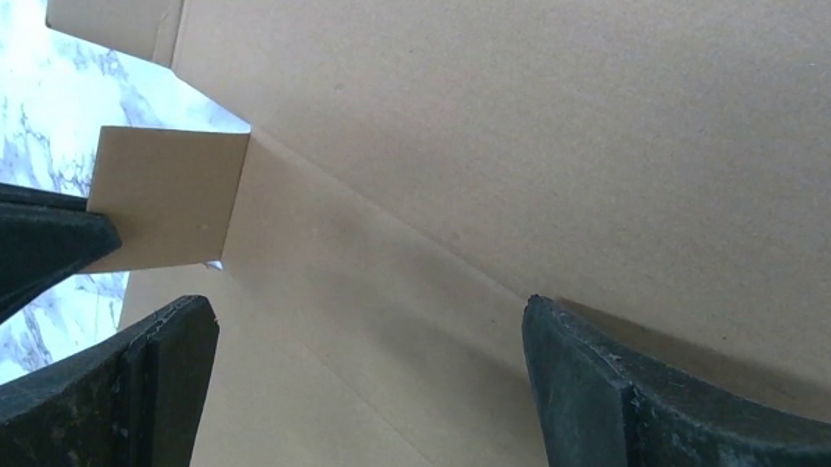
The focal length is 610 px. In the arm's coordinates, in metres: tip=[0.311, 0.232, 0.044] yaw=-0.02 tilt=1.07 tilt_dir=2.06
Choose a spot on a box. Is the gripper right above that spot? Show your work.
Box: at (607, 103)
Spot straight below the gripper: (443, 299)
Error right in the image ≈ 0.049 m
Error up in the image ≈ 0.048 m
Image right, in the arm's axes = (cos(yaw), sin(yaw)) = (cos(-0.02), sin(-0.02)) = (1.000, -0.020)
Image up, in the arm's axes = (-sin(yaw), cos(yaw)) = (0.020, 1.000)
Move = error right × image right + error up × image up = 0.049 × (1.000, -0.020) + 0.048 × (0.020, 1.000) = (0.050, 0.047) m
Goal = tip + move = (0.311, 0.232) + (0.050, 0.047) = (0.361, 0.279) m
Distance to move = √(0.050² + 0.047²) = 0.069 m
Lined up (within 0.02 m)? 0.069 ≥ 0.02, so no
